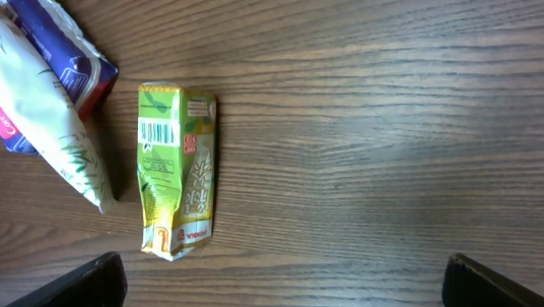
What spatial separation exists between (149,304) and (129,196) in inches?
4.40

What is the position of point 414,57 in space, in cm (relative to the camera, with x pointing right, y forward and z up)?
(9.9, 22.5, 6.7)

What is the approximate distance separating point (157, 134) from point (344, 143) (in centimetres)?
14.0

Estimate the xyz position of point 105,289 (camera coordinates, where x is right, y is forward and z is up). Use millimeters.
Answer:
(-44, 87, -35)

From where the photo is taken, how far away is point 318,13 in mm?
249

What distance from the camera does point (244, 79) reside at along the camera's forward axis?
0.278m

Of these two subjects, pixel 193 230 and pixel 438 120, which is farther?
pixel 193 230

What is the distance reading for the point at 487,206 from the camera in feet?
0.699

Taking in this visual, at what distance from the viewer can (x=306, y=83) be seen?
257 mm

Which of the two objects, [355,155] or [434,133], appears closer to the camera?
[434,133]

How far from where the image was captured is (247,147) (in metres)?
0.282

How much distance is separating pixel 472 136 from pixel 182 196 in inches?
8.39

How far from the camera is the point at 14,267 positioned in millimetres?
426

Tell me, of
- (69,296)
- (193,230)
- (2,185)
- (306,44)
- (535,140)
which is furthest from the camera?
(2,185)

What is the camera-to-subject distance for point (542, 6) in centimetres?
19.4

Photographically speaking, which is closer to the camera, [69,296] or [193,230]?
[69,296]

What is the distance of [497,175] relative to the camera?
0.209m

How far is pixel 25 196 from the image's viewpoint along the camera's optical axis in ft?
1.335

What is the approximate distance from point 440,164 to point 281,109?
0.125m

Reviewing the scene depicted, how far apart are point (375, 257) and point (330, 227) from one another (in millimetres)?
40

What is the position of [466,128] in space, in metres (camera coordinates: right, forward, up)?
(0.130, 0.215, 0.017)

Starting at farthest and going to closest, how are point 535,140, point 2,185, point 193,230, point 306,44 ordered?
point 2,185, point 193,230, point 306,44, point 535,140

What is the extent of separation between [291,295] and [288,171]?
10.4 cm
